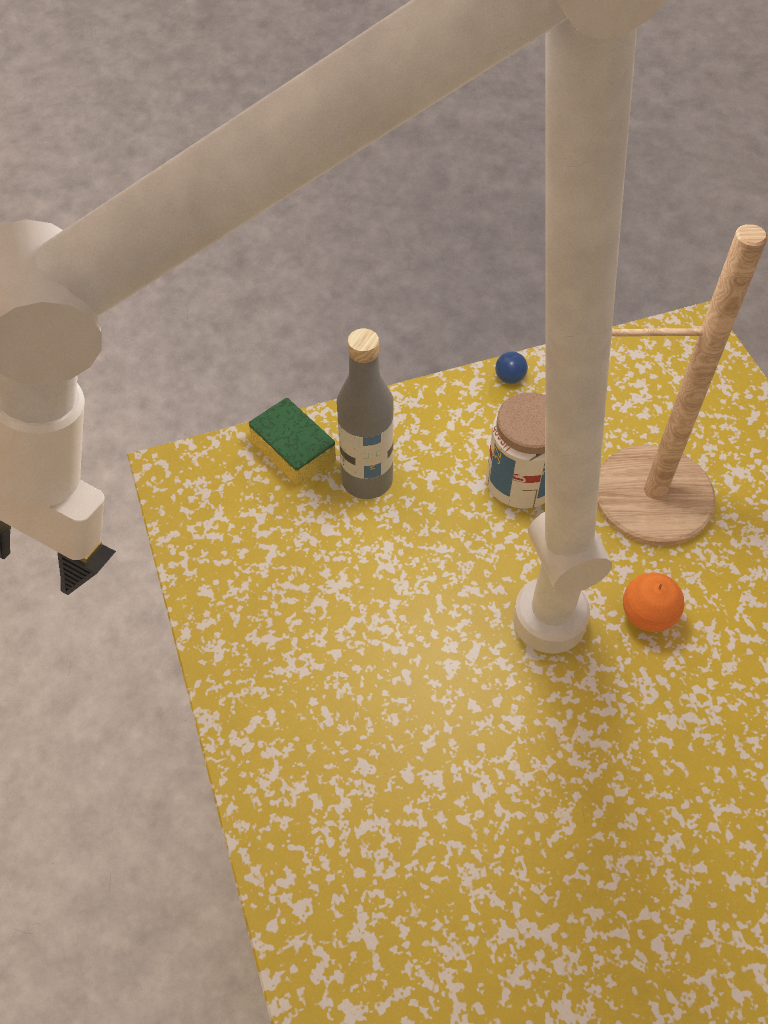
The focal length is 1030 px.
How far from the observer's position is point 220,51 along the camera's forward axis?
2.87 m

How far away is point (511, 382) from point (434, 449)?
13.3cm

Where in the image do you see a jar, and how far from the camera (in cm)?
(518, 452), 109.2 cm

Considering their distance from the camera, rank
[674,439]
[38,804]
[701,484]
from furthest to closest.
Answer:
[38,804]
[701,484]
[674,439]

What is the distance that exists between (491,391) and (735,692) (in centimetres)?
45.8

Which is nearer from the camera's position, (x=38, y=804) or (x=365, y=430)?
(x=365, y=430)

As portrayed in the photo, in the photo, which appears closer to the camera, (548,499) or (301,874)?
(548,499)

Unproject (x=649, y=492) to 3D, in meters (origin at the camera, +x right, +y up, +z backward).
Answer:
(0.298, 0.022, -1.159)

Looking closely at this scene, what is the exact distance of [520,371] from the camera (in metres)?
1.25

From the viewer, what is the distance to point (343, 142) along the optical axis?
0.50 metres

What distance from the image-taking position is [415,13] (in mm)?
477

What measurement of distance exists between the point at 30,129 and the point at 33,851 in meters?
1.89

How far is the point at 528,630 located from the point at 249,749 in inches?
11.97

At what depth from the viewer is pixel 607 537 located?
115.2 cm

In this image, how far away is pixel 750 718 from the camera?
1.03m

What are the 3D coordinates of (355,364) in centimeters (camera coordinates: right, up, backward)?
(-2.8, 14.6, -101.8)

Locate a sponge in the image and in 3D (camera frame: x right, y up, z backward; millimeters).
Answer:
[292, 441], at (-105, 81, -1181)

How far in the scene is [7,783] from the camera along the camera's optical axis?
1713 mm

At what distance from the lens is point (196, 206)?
1.655 ft
